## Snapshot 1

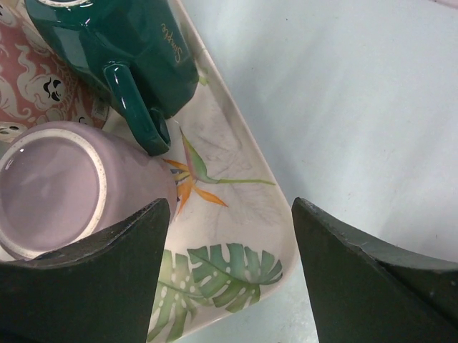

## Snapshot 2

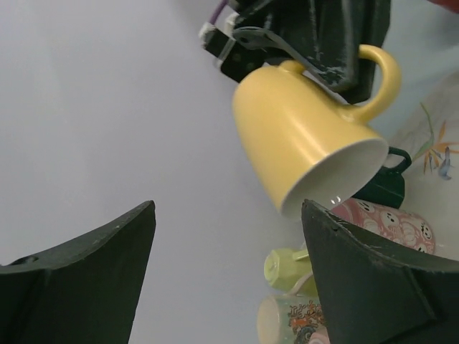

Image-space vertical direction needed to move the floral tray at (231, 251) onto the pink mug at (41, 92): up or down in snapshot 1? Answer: up
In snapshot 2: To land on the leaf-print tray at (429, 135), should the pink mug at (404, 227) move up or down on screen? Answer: up
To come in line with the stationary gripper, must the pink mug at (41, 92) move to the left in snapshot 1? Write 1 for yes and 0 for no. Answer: 0
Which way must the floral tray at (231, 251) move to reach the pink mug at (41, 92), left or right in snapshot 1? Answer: left
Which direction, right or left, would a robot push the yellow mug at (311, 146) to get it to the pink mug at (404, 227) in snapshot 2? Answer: right
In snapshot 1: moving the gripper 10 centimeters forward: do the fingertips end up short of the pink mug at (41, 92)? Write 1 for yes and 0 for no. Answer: 0
